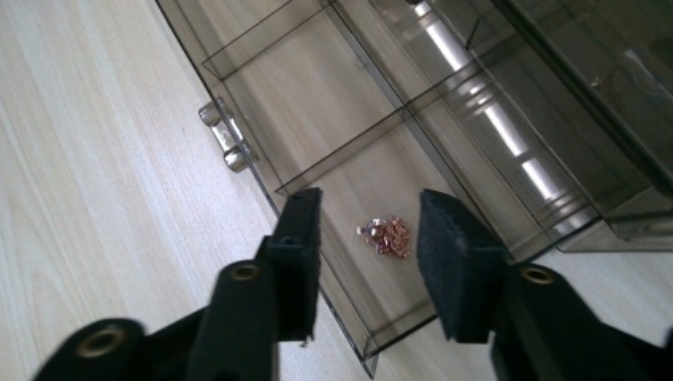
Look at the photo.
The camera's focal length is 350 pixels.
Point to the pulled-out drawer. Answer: column 334, row 181
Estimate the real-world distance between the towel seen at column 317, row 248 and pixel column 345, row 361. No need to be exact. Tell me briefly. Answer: I don't see any towel in this image.
